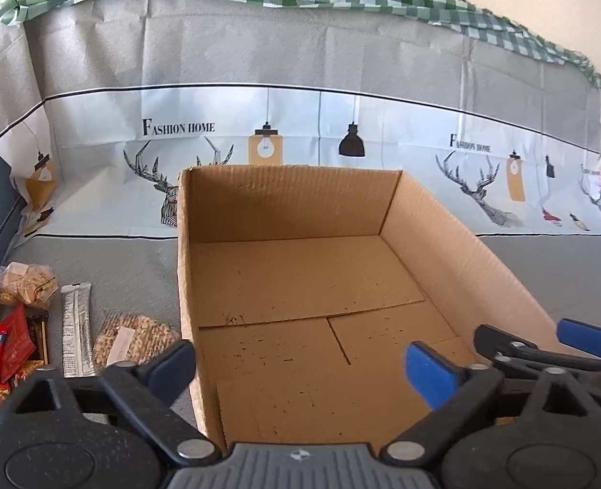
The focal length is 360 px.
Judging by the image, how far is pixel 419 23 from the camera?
0.614 metres

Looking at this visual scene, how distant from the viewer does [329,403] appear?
0.287 metres

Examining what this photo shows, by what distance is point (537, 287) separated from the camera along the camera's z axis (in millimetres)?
502

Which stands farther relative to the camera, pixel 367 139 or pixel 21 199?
pixel 367 139

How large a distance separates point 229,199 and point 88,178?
319mm

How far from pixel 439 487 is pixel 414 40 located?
2.543ft

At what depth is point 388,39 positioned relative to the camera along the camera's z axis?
0.613m

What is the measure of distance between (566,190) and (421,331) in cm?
86.3

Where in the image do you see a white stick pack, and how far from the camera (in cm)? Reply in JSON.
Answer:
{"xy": [75, 330], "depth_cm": 32.3}

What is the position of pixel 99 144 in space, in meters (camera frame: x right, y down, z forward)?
(-0.340, -0.173, 0.519)

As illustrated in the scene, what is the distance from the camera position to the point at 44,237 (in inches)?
16.83

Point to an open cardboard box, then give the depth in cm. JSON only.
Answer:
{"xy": [438, 245], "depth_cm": 39.8}

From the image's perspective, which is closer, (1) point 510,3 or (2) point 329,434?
(2) point 329,434

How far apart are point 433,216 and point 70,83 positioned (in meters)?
0.591

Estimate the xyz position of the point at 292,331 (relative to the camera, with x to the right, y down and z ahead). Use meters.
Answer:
(-0.008, 0.087, 0.351)

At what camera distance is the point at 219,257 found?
0.425 meters

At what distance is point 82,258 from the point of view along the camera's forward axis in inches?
16.19

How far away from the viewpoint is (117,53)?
48.1 cm

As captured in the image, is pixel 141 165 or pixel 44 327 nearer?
pixel 44 327
